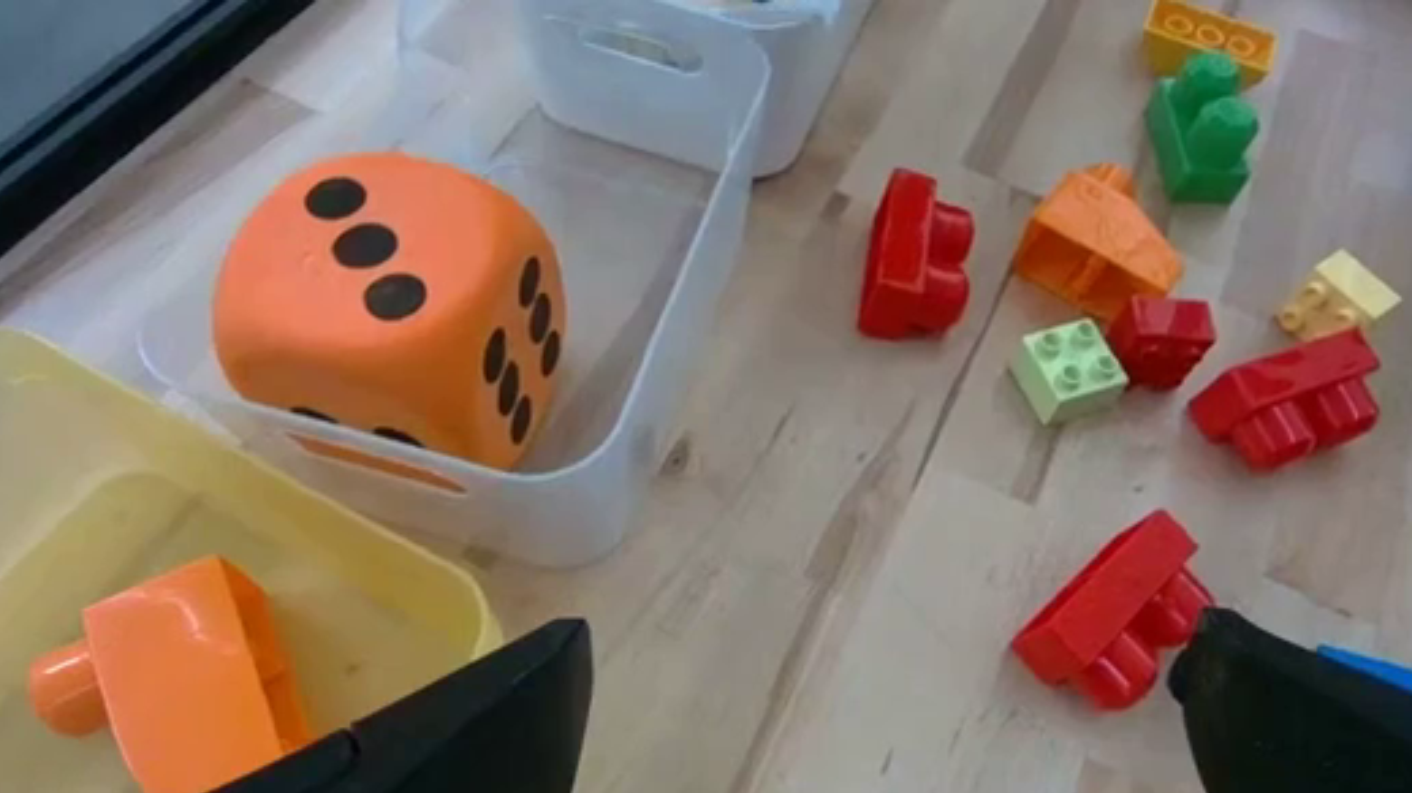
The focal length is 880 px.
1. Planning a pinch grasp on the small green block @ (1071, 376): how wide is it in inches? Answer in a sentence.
Side to side, the width of the small green block @ (1071, 376) is about 1.4 in.
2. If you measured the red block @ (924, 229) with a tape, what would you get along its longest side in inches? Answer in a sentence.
Physically, the red block @ (924, 229) is about 2.6 in in length.
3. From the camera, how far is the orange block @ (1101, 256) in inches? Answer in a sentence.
The orange block @ (1101, 256) lies at roughly 13.8 in from the camera.
